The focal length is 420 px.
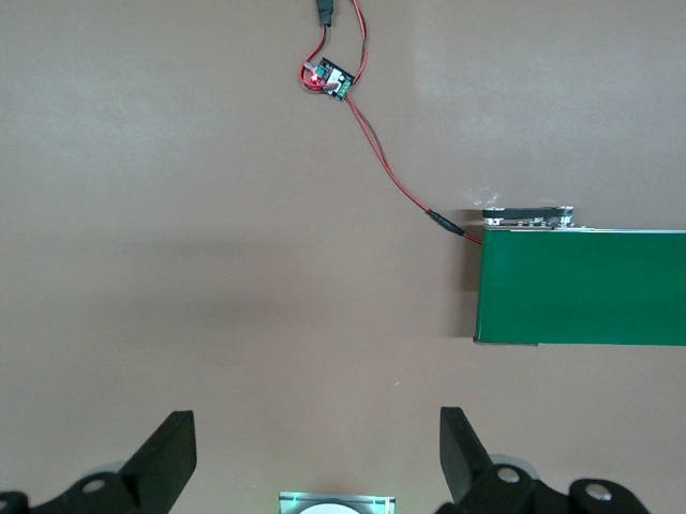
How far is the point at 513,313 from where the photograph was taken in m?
0.533

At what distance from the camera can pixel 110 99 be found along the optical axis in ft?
1.850

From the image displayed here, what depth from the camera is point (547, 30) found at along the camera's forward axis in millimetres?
518

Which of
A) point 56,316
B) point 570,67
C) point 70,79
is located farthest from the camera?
point 56,316

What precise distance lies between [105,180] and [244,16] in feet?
0.979

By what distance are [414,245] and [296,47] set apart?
307mm

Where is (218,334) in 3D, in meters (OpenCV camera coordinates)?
(-0.196, 0.112, 0.635)

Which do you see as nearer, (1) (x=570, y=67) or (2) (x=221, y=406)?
(1) (x=570, y=67)

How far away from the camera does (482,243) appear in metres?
0.527

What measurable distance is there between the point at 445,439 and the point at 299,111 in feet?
1.638

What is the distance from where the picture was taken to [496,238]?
1.687 ft

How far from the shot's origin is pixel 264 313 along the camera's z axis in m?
0.624

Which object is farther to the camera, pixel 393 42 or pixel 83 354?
pixel 83 354

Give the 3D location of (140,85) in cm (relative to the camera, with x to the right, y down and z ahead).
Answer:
(-27.8, -23.9, 55.8)

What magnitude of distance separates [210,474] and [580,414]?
1.984 ft

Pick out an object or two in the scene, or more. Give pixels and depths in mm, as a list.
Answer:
- long dark green conveyor belt (579,290): 521 mm
- small circuit board (327,78): 533 mm

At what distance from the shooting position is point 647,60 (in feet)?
1.706

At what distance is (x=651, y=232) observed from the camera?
503 mm
